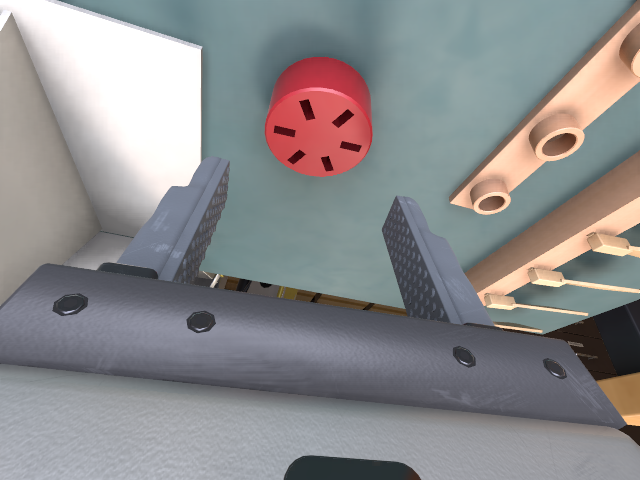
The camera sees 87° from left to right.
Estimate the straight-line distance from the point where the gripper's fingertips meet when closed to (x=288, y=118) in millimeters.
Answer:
41

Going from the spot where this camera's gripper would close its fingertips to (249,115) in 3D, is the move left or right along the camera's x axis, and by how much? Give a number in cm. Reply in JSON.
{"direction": "left", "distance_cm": 3.6}

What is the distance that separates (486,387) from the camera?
6.1 centimetres

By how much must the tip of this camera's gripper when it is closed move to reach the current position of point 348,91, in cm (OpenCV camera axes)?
(1.7, -4.8, 0.0)

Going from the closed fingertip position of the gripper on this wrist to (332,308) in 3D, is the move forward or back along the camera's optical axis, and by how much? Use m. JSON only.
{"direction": "back", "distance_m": 0.083}

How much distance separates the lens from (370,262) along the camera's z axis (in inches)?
12.52

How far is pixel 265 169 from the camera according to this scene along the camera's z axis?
0.226 metres

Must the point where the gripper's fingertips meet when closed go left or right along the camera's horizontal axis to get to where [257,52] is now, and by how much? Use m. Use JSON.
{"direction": "left", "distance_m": 0.026}

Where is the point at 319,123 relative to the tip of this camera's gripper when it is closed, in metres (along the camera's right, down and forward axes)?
(0.004, -0.036, 0.009)

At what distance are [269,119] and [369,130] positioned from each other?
4.8 cm

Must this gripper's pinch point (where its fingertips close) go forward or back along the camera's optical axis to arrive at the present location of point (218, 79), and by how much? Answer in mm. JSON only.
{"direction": "forward", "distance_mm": 23}

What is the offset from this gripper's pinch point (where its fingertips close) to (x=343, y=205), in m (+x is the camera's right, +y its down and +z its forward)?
(0.022, -0.007, 0.101)

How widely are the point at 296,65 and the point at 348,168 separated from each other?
2.23 inches

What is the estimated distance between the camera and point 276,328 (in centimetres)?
6.1

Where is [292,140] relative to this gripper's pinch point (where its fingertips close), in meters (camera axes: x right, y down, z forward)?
(-0.010, -0.031, 0.018)

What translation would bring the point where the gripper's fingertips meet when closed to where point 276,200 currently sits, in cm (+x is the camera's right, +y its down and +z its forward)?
(-2.9, -1.0, 10.0)

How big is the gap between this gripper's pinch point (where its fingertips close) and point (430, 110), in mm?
88

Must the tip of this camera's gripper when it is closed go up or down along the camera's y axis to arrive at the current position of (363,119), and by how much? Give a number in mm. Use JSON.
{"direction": "up", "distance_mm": 37}

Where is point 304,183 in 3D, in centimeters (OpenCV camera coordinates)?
(-1.1, -4.0, 23.5)

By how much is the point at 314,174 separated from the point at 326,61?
5.6 cm
